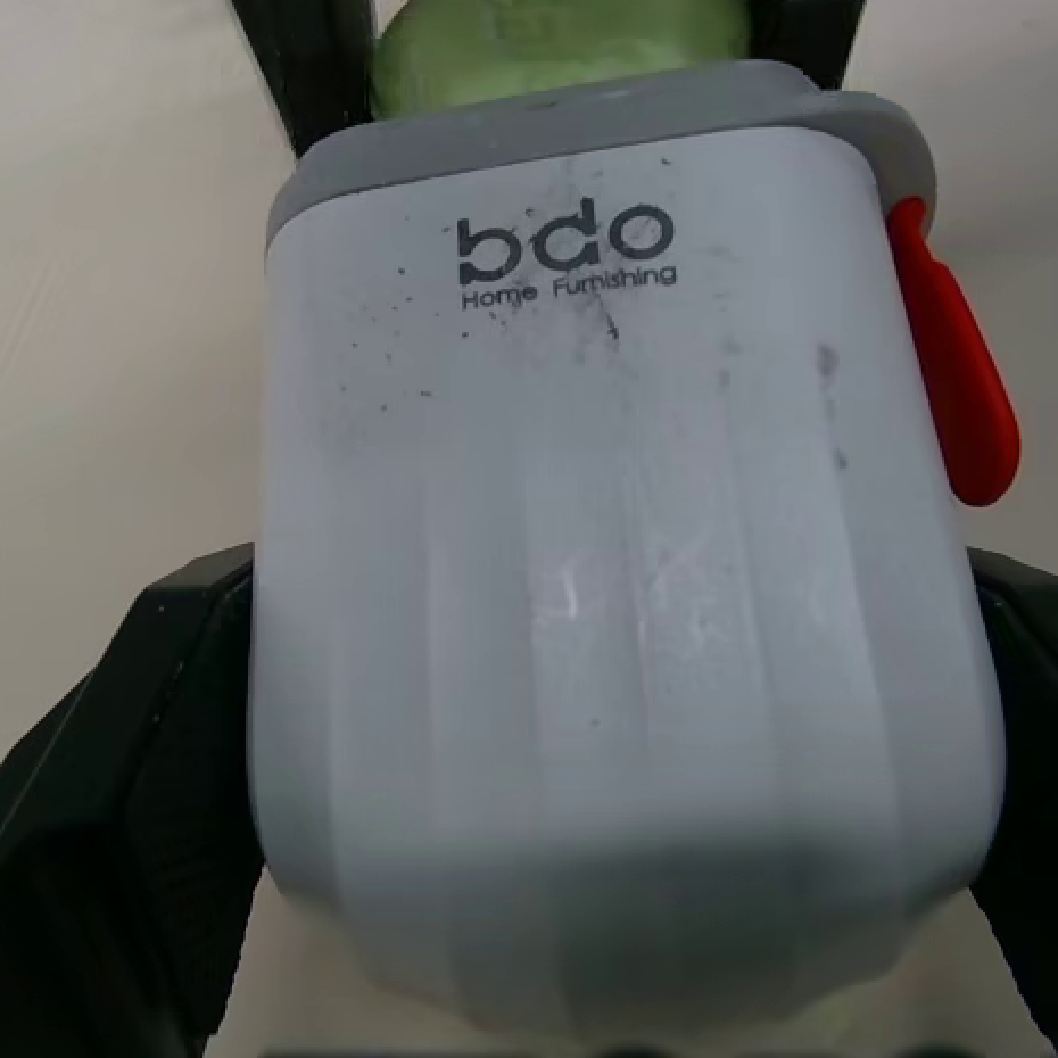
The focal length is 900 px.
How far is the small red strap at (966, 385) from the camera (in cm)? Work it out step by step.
True size ≈ 3.2 cm
Opposite edges: (920, 202), (996, 501)
Size in pixels = √((996 − 920)² + (501 − 202)²) = 309 px
Depth = focal length × true size / size in pixels = 900 × 3.2 / 309 = 9.3 cm
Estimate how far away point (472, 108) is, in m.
0.09
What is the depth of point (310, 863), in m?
0.07
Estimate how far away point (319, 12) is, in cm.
10.4
